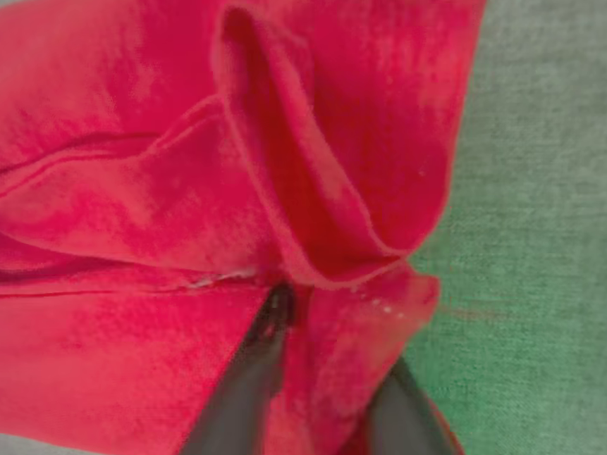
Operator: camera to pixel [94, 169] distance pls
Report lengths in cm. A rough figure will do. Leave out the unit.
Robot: 10
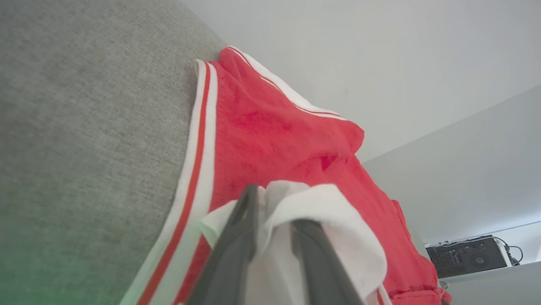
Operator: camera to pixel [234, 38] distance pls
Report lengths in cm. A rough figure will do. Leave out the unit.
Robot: 44
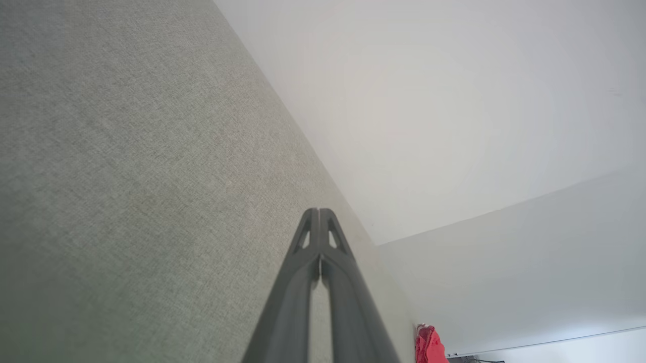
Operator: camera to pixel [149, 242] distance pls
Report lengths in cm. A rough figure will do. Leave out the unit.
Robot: 15
